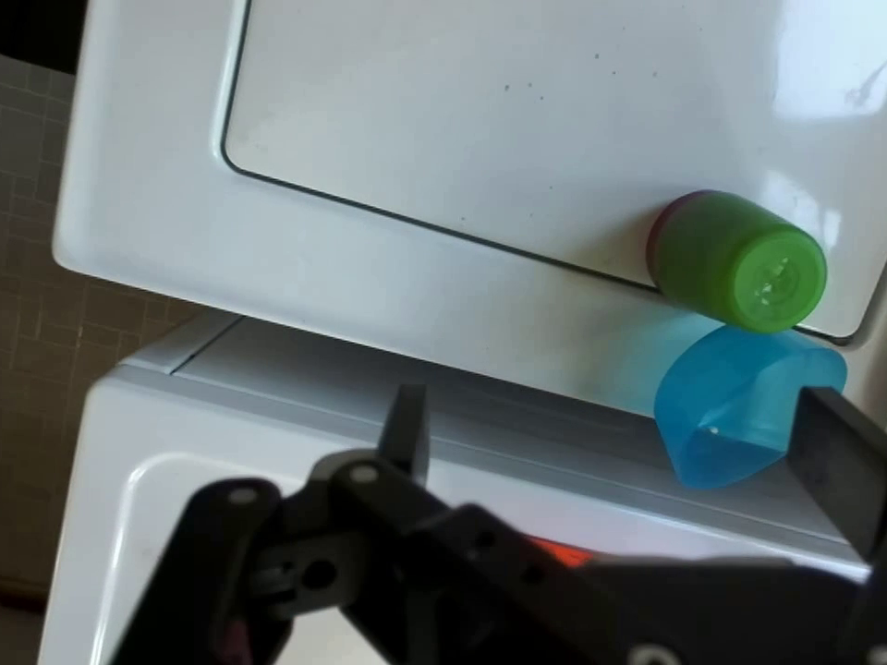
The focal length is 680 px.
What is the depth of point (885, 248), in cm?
44.9
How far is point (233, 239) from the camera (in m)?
0.420
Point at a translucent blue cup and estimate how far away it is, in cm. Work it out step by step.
Position in the image: (727, 395)
Edge pixels: (675, 470), (794, 333)
Apparent span = sqrt((794 - 675)^2 + (470 - 333)^2) = 181 px
Actual span ≈ 10.4 cm
Distance from the camera = focal length * actual span / apparent span = 680 * 10.4 / 181 = 39.1 cm
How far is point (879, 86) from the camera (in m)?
0.422
